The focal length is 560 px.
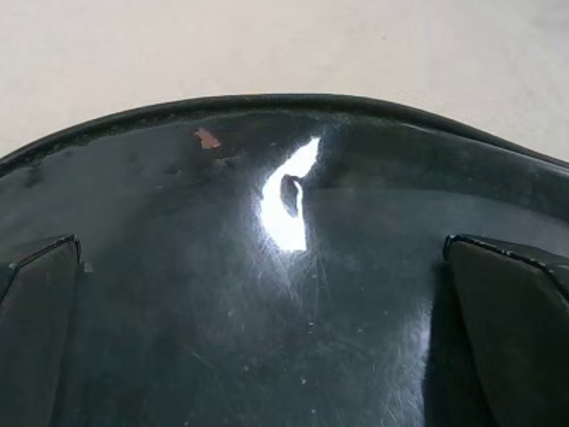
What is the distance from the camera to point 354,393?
0.096 metres

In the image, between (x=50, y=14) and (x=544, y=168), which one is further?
(x=50, y=14)

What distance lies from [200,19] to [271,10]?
0.072 ft

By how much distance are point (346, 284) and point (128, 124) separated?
0.199 feet

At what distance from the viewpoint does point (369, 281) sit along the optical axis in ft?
0.348

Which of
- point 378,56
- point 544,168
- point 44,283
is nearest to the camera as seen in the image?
point 44,283

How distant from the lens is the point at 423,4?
174 mm

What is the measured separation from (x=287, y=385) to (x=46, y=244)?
47mm

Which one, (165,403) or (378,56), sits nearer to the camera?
(165,403)

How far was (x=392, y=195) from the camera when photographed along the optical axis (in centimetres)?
11.6

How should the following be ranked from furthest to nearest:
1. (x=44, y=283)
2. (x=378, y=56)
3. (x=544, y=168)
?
(x=378, y=56) → (x=544, y=168) → (x=44, y=283)

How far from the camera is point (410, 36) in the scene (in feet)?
0.545

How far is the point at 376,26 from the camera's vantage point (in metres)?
0.167

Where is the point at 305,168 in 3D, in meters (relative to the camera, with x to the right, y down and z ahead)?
(0.004, -0.010, 0.118)

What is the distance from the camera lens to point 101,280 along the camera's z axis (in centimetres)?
10.4

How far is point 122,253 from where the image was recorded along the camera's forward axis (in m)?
0.107

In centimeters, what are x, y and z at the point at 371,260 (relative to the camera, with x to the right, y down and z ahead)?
(1.6, 0.9, 10.8)

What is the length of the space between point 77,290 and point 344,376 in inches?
2.01

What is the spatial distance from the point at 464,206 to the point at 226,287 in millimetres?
49

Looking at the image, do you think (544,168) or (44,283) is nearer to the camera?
(44,283)

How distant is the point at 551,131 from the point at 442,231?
0.185 feet

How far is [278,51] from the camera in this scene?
0.531 feet

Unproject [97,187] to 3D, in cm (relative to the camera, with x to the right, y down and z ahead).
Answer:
(-4.0, -0.5, 11.5)
